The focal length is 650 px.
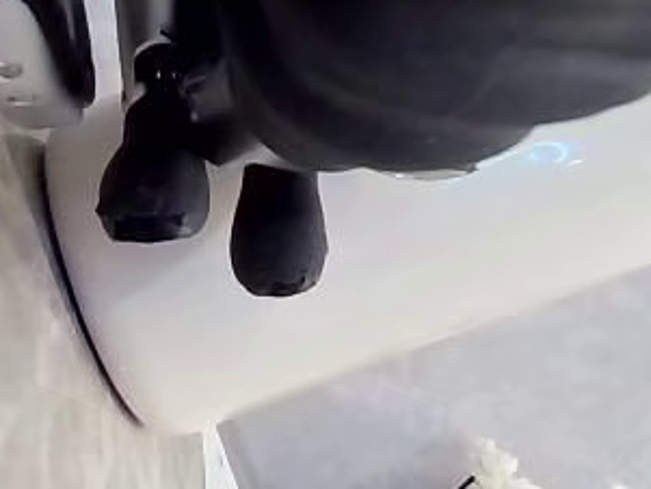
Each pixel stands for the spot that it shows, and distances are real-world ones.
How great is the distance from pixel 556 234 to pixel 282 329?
2.47 inches

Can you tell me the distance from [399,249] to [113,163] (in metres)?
0.06

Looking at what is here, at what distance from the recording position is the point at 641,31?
0.06m

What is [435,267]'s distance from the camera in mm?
146

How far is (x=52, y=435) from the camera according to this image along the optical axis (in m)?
0.11

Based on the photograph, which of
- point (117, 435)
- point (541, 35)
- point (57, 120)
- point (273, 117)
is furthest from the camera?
point (117, 435)

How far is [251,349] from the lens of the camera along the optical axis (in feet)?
0.49

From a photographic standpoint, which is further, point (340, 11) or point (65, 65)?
point (65, 65)

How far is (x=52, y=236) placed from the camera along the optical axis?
0.15 metres

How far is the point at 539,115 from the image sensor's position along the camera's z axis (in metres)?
0.07

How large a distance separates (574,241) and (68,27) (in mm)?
112

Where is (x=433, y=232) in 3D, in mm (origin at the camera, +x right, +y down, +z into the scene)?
(23, -3, 142)

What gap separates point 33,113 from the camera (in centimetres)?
10.8

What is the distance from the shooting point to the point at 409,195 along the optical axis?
13.6cm

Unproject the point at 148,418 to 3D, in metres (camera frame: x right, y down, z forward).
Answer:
(-0.043, 0.042, 0.163)

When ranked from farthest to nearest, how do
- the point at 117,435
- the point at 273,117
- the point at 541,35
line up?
the point at 117,435
the point at 273,117
the point at 541,35

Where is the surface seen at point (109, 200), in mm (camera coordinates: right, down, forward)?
(-37, -8, 108)

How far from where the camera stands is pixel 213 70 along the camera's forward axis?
0.11m

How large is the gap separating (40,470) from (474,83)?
0.09 metres

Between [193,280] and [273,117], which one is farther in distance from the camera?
[193,280]

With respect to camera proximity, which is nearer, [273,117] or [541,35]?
[541,35]
